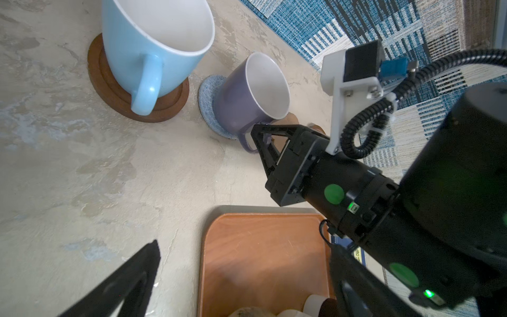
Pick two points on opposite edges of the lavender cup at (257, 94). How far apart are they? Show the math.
True span ≈ 11.3 cm
Endpoints: (228, 131), (279, 68)
Span in the image = √((279 − 228)² + (131 − 68)²) = 81 px
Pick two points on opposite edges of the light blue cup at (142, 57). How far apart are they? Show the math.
True span ≈ 8.1 cm
Endpoints: (107, 57), (201, 57)
Span in the image = 201 − 107 = 94 px
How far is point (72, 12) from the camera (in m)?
0.190
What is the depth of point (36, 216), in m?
0.146
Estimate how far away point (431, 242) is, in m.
0.107
